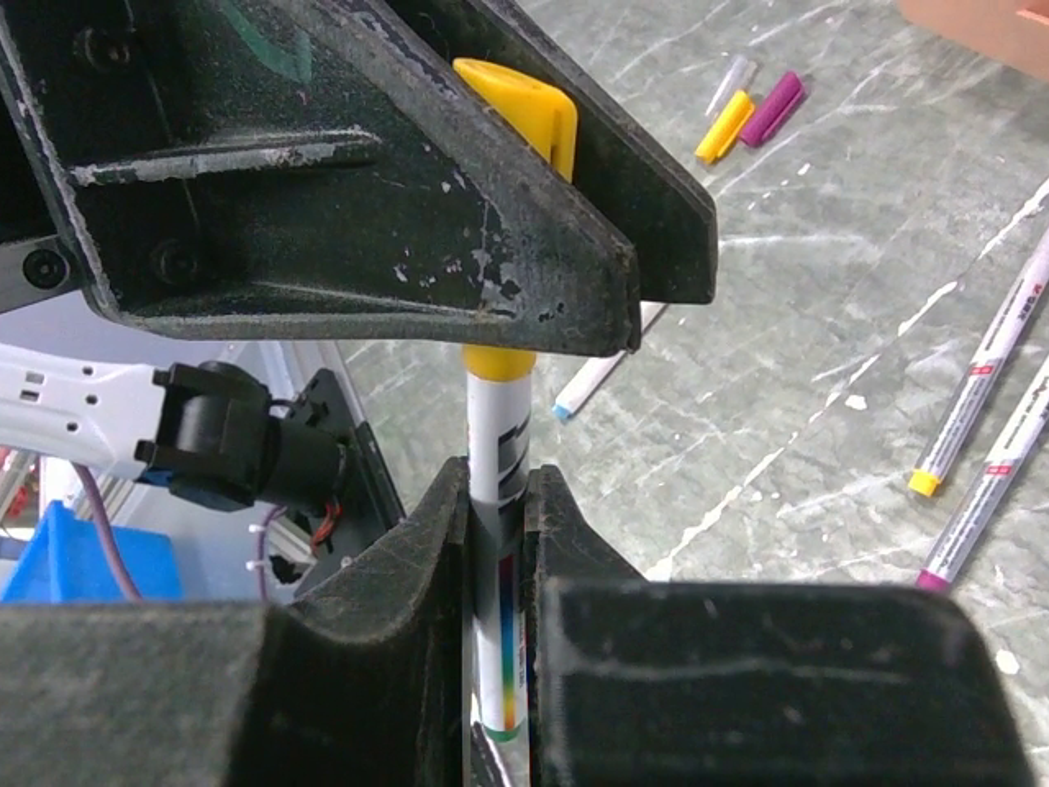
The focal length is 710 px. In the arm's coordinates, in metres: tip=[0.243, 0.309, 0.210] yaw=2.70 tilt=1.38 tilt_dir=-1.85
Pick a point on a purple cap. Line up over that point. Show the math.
Purple cap: at (789, 90)
Going straight down, the gripper lands at: (847, 599)
Offset right in the image ≈ 0.023 m (as if seen from straight overhead; perspective puts the point's pixel left of the landing spot)
Offset up in the image ≈ 0.256 m
Image right, in the arm's axes = (cos(yaw), sin(yaw)) = (cos(2.70), sin(2.70)) = (-0.904, 0.427)
Image up, in the arm's axes = (-sin(yaw), cos(yaw)) = (-0.427, -0.904)
Move = offset right · image right + offset up · image up = 0.023 · (-0.904, 0.427) + 0.256 · (-0.427, -0.904) = (-0.130, -0.222) m
Target = tip + move = (0.243, 0.309) + (-0.130, -0.222) = (0.113, 0.087) m
Length of the move = √((-0.130)² + (-0.222)²) = 0.257 m
Lined up before the move (within 0.02 m)? 0.257 ≥ 0.02, so no
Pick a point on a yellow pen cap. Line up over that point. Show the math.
Yellow pen cap: at (741, 107)
Going straight down, the gripper lands at: (847, 599)
Offset right in the image ≈ -0.003 m
Offset up in the image ≈ 0.261 m
Image right, in the arm's axes = (cos(yaw), sin(yaw)) = (cos(2.70), sin(2.70)) = (-0.904, 0.427)
Image up, in the arm's axes = (-sin(yaw), cos(yaw)) = (-0.427, -0.904)
Move = offset right · image right + offset up · image up = -0.003 · (-0.904, 0.427) + 0.261 · (-0.427, -0.904) = (-0.109, -0.237) m
Target = tip + move = (0.243, 0.309) + (-0.109, -0.237) = (0.134, 0.072) m
Length of the move = √((-0.109)² + (-0.237)²) = 0.261 m
Lined up before the move (within 0.02 m)? 0.261 ≥ 0.02, so no
